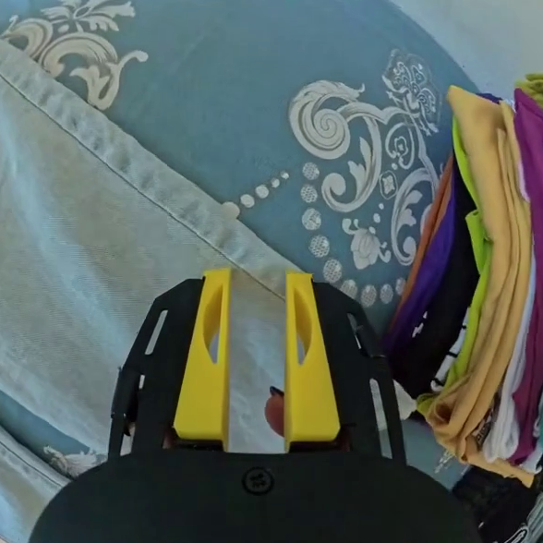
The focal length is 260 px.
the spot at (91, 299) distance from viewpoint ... 16.5 cm
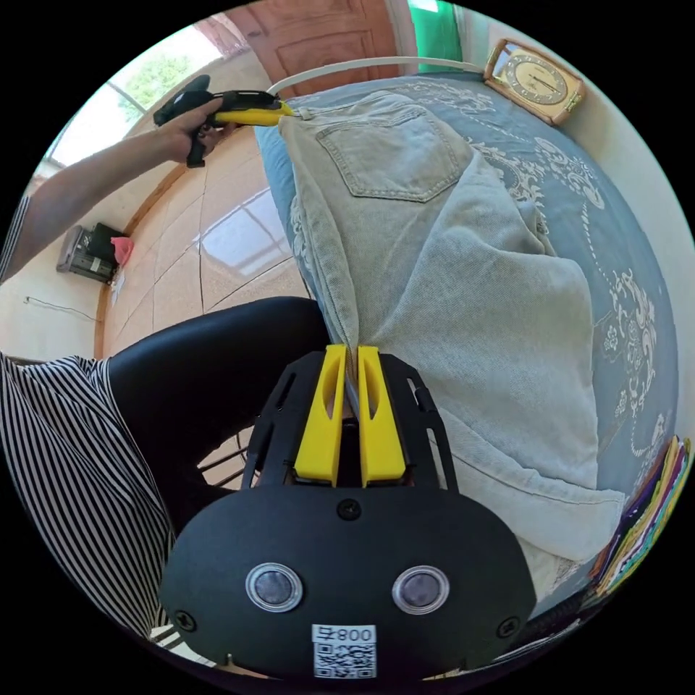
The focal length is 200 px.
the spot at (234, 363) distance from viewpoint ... 19.6 cm
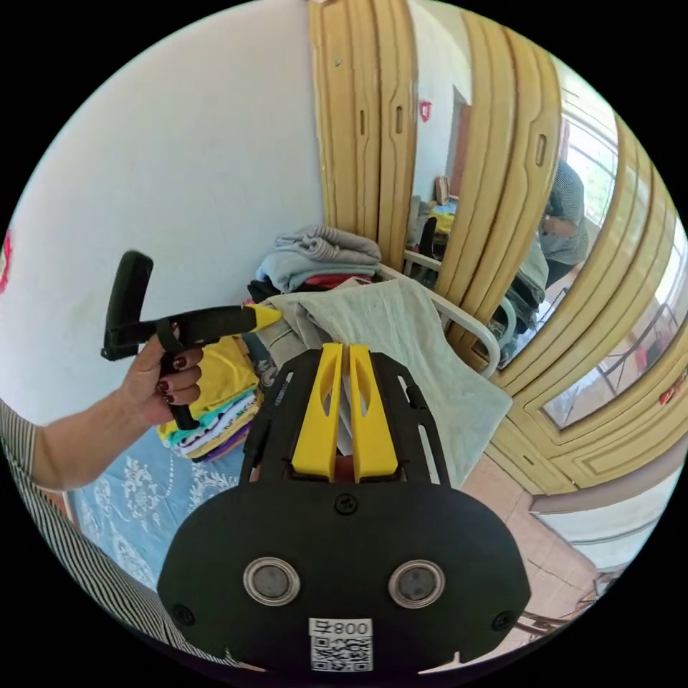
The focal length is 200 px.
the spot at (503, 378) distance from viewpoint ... 84.1 cm
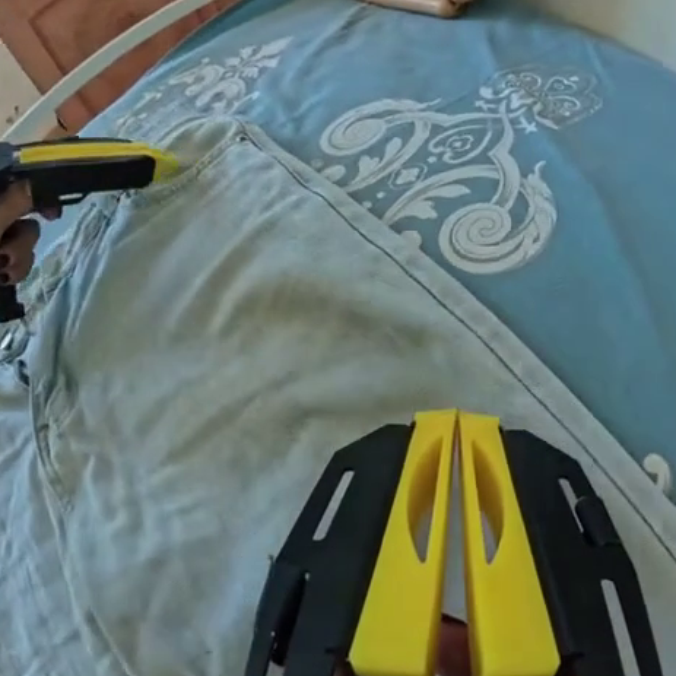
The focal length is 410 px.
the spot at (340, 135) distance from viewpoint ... 36.0 cm
